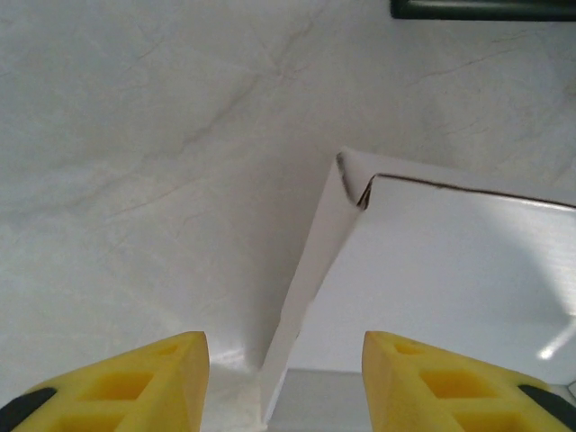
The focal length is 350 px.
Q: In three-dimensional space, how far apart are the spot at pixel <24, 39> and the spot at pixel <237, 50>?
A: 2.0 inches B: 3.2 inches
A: B
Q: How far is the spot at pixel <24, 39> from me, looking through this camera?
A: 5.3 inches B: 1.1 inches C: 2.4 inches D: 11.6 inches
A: A
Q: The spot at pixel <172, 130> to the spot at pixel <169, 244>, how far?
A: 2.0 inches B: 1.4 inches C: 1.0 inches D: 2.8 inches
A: A
